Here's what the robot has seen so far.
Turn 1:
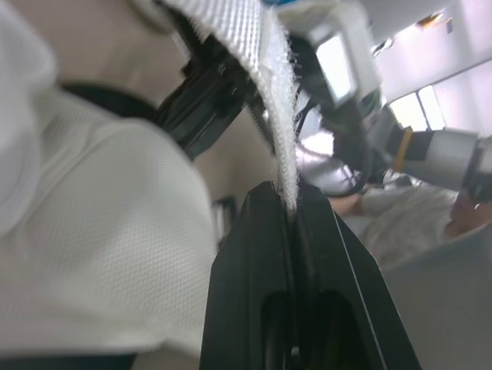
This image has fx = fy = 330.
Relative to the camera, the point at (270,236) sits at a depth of 0.066 meters.
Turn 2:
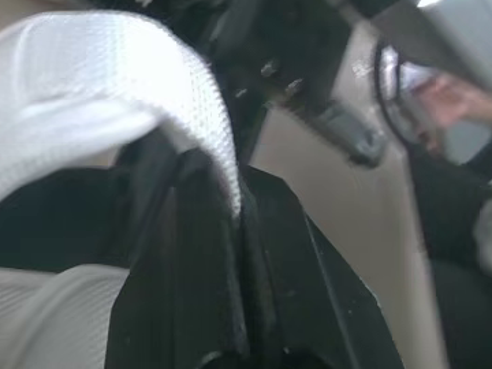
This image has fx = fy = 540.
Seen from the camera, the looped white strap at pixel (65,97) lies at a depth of 0.064 meters.
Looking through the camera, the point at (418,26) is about 0.108 meters away.
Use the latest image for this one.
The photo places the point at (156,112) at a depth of 0.070 meters.
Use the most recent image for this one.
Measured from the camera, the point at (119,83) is 0.067 meters away.
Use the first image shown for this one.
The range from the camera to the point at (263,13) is 0.078 meters.
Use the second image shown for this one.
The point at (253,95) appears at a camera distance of 0.148 meters.
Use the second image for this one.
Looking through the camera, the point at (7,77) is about 0.066 meters away.
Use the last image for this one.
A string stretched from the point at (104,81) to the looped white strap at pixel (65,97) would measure 0.005 meters.
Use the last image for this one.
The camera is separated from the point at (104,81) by 0.066 meters.
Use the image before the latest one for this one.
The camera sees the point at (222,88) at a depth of 0.182 meters.
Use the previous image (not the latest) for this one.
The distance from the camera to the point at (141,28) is 0.273 meters.
